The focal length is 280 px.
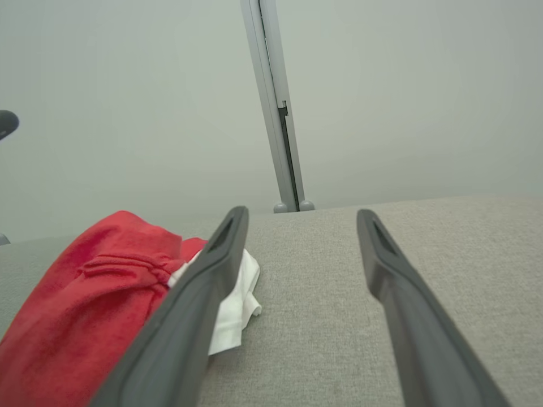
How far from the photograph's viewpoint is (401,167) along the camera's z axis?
636 mm

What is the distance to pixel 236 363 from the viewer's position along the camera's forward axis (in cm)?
21.7

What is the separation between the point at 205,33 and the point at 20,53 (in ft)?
1.530

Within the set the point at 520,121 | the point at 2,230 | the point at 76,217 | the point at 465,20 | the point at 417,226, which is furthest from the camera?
the point at 2,230

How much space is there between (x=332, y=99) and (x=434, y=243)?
1.379ft

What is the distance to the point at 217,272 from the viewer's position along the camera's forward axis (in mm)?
81

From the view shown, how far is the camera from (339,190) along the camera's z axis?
0.696 m

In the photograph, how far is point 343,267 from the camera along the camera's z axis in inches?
11.22

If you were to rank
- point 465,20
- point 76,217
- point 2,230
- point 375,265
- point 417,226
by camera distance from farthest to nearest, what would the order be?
point 2,230 > point 76,217 > point 465,20 > point 417,226 > point 375,265

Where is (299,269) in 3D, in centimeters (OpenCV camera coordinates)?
(3.0, 7.1, 29.6)

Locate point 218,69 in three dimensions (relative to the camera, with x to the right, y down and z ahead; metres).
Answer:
(-0.117, -0.297, 0.625)

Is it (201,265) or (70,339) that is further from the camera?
(70,339)

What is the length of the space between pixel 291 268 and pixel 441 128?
1.693 ft

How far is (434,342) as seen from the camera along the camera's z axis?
0.187ft

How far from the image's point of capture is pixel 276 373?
0.202 meters

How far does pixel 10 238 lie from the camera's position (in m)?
0.986

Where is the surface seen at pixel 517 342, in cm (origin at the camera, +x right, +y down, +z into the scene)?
(17.9, 10.3, 17.6)

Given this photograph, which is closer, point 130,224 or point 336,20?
point 130,224

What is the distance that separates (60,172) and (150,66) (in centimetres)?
42.3

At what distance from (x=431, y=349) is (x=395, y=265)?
2.5 centimetres

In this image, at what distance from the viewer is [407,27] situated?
51.2 centimetres

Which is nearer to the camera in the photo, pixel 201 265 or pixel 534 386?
pixel 201 265

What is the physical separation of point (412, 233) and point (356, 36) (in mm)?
440
